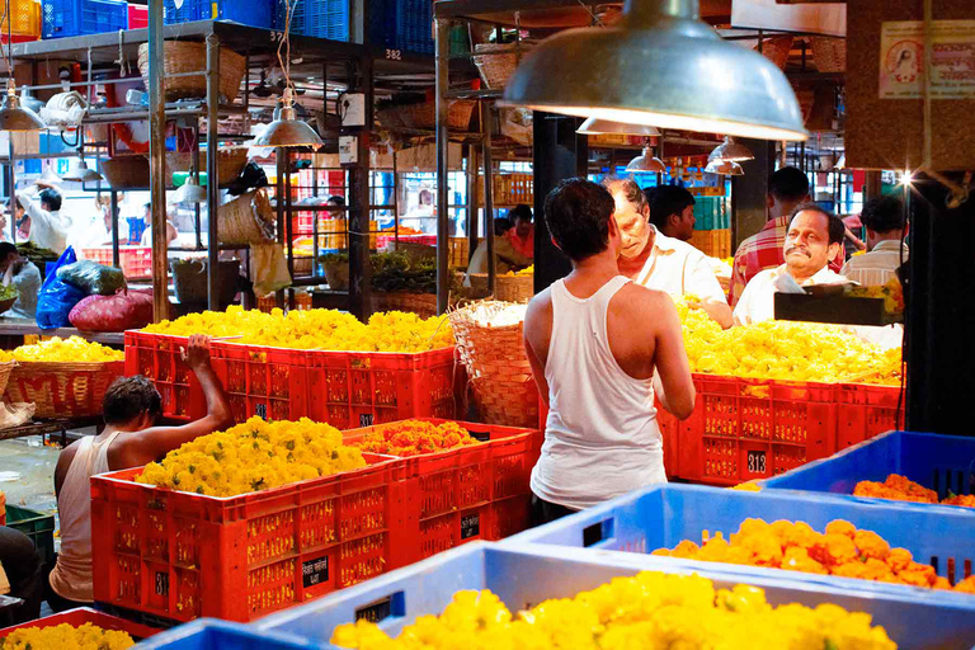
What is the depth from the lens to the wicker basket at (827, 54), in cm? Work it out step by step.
Opposite edges: (808, 44), (846, 44)
True size parallel to the image plane: about 26.2 cm
Size in pixels = 846 - 808 = 38 px
Focal length: about 1120 px
Depth = focal length * true size / size in pixels = 1120 * 26.2 / 38 = 772.2 cm
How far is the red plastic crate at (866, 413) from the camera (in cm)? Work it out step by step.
Opposite edges: (837, 417), (903, 417)
True size parallel to the image plane: about 27.5 cm
Size in pixels = 903 - 837 = 66 px
Depth = focal length * true size / size in pixels = 1120 * 27.5 / 66 = 466.7 cm
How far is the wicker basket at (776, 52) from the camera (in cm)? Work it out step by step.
Opposite edges: (782, 35), (782, 70)
True size parallel to the image plane: about 23.9 cm
Size in pixels = 70 - 35 = 35 px
Depth = focal length * true size / size in pixels = 1120 * 23.9 / 35 = 764.8 cm
